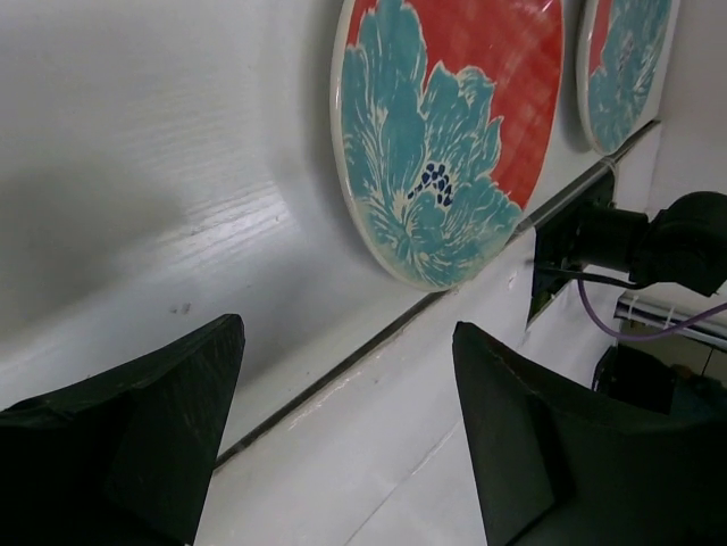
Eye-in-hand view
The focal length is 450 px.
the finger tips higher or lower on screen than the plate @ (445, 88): lower
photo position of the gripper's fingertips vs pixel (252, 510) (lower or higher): higher
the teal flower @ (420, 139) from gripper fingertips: 139 millimetres
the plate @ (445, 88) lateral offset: right 51 millimetres
